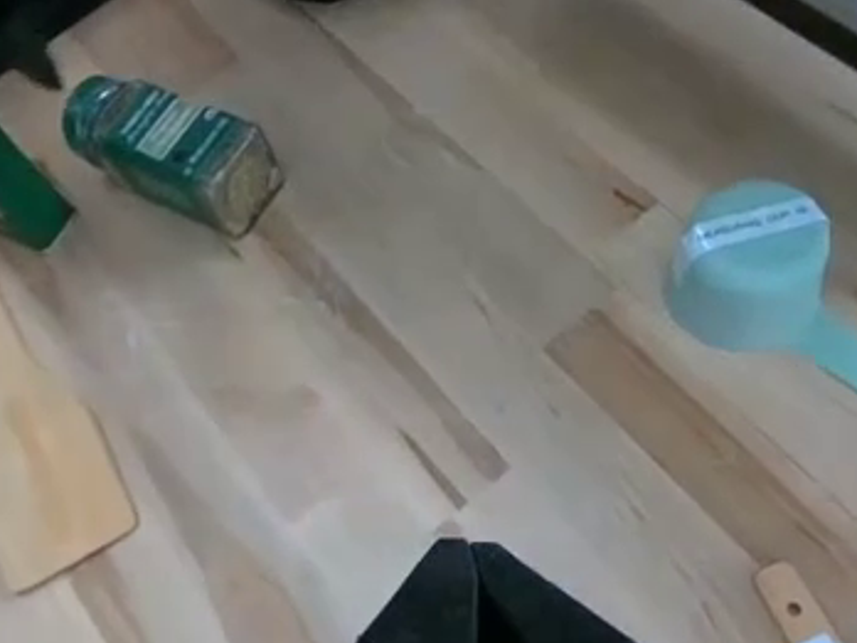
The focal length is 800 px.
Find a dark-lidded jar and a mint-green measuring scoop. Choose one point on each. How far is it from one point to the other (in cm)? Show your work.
Dark-lidded jar: pixel (181, 151), depth ≈ 37.2 cm
Mint-green measuring scoop: pixel (744, 294), depth ≈ 29.8 cm
Offset across the image ≈ 24.5 cm
Depth offset = 37.2 − 29.8 = 7.4 cm
Distance = √(offset across the image² + depth offset²) = √(24.5² + 7.4²) = 25.6 cm
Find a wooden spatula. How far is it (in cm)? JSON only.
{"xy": [50, 493], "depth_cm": 36.1}
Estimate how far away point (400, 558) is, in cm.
32.1
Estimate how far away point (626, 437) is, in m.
0.321
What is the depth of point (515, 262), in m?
0.362
